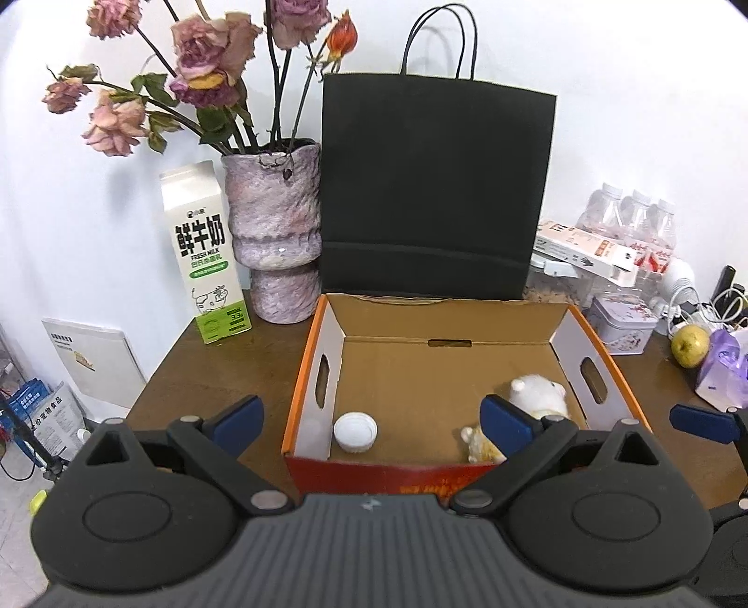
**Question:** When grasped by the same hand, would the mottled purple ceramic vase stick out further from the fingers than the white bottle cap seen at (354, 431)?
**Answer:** yes

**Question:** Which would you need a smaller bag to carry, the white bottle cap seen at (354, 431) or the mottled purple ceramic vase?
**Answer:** the white bottle cap

